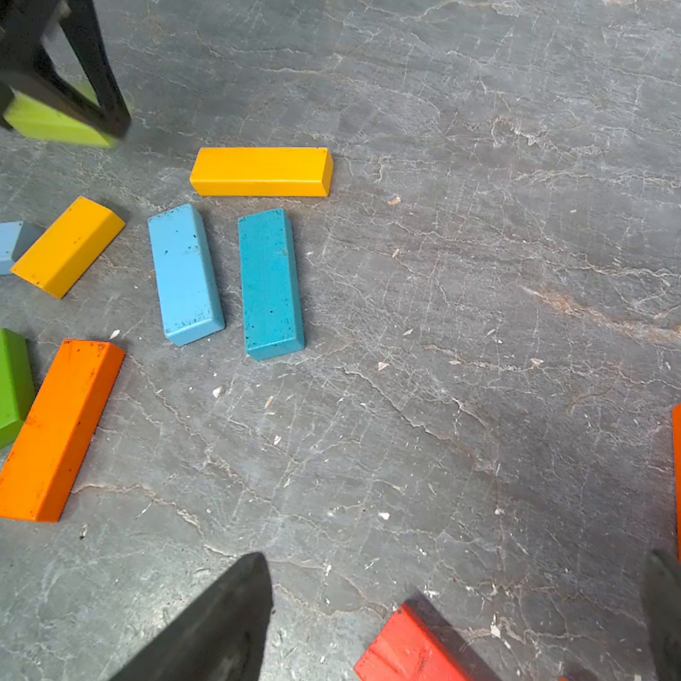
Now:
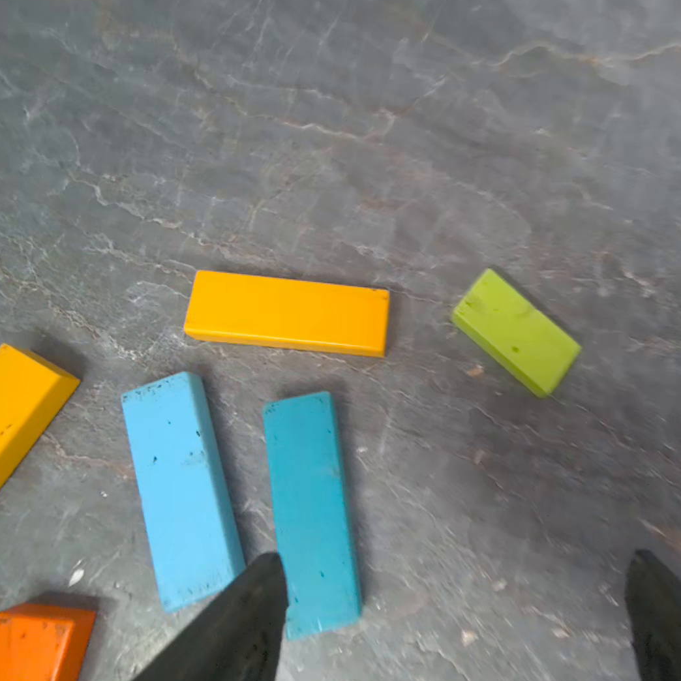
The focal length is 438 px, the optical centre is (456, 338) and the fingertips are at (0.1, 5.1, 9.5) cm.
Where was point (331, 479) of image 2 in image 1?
[281, 258]
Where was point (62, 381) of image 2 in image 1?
[113, 216]
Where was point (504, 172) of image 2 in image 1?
[422, 80]
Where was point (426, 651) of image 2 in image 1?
[350, 374]
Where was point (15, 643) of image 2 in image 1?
[73, 354]
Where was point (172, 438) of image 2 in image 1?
[178, 240]
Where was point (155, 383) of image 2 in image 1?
[170, 210]
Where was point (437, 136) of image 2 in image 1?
[373, 64]
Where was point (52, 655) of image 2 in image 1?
[95, 360]
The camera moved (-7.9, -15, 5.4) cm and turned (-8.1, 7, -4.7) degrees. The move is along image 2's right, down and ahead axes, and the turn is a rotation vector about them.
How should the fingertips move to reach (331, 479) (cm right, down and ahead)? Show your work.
In image 1: (281, 258)
Lens distortion: small
With the camera's turn undone = (281, 258) rotated by (8.1, -7, 4.7) degrees = (217, 167)
Shift in y = 167 - 479 = -312 px
Pixels from centre = 167 - 338 = -171 px
Depth = (focal length * move down - pixels from centre * move ahead) / shift = (438 * (-15) - (-171) * 5.4) / (-312) = (-6570 - (-923.4)) / (-312) = -5646.6 / (-312) = 18.1 cm
Right of the camera ≈ -5.1 cm
Down from the camera ≈ 5.4 cm
From the fingertips = (right, down, depth) - fingertips = (-5.1, 5.4, 18.1) - (0.1, 5.1, 9.5) = (-5.2, 0.3, 8.6) cm
If I closed now, would that point be between the fingertips? no
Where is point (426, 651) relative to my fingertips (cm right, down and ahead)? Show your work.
In image 1: (350, 374)
Lens distortion: small
With the camera's turn undone = (350, 374) rotated by (8.1, -7, 4.7) degrees = (291, 301)
Shift in y = 301 - 651 = -350 px
Pixels from centre = 301 - 338 = -37 px
Depth = (focal length * move down - pixels from centre * move ahead) / shift = (438 * (-15) - (-37) * 5.4) / (-350) = (-6570 - (-199.8)) / (-350) = -6370.2 / (-350) = 18.2 cm
Right of the camera ≈ -1.2 cm
Down from the camera ≈ 12.2 cm
From the fingertips = (right, down, depth) - fingertips = (-1.2, 12.2, 18.2) - (0.1, 5.1, 9.5) = (-1.3, 7.1, 8.7) cm
If I closed now, would that point be between the fingertips? no
